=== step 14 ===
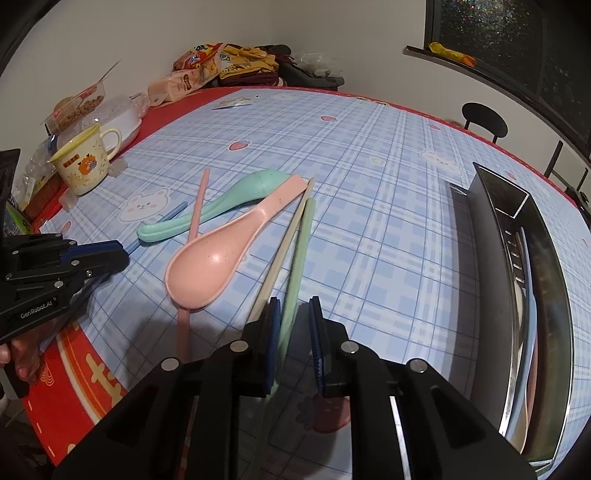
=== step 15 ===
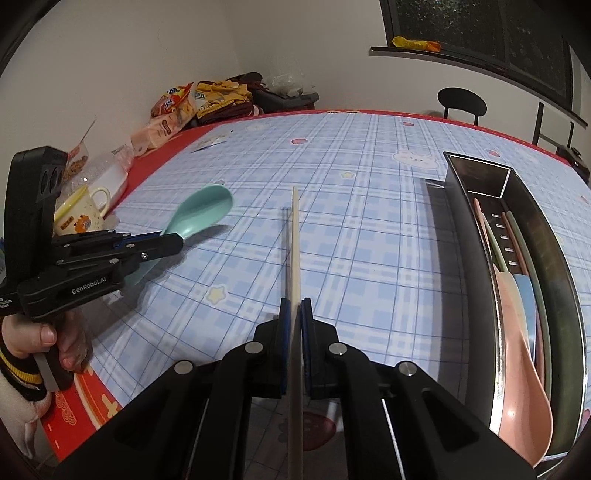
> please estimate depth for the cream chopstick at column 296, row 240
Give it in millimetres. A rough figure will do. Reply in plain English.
In camera coordinates, the cream chopstick at column 296, row 240 has a depth of 167 mm.
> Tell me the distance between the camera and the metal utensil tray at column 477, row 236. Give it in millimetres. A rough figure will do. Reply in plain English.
The estimated depth of the metal utensil tray at column 477, row 236 from the camera is 112 mm.
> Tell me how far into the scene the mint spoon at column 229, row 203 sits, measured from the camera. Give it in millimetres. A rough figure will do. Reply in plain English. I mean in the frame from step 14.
The mint spoon at column 229, row 203 is at a depth of 180 mm.
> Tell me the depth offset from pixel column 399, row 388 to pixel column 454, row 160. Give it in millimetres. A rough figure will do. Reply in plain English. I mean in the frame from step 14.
Behind pixel column 399, row 388, at a greater camera distance, sits pixel column 454, row 160, by 195 mm.
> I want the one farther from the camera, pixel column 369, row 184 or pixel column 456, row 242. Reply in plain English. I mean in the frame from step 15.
Between pixel column 369, row 184 and pixel column 456, row 242, the object deeper in the scene is pixel column 369, row 184.
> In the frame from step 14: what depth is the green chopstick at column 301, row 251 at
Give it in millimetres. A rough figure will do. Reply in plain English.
The image puts the green chopstick at column 301, row 251 at a depth of 156 mm.
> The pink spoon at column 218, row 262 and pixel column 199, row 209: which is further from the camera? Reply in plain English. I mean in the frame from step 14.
Between the pink spoon at column 218, row 262 and pixel column 199, row 209, the greater distance from the camera belongs to pixel column 199, row 209.
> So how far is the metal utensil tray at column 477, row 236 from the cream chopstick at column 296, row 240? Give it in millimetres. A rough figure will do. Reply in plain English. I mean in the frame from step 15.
Going straight from the metal utensil tray at column 477, row 236 to the cream chopstick at column 296, row 240 covers 130 mm.
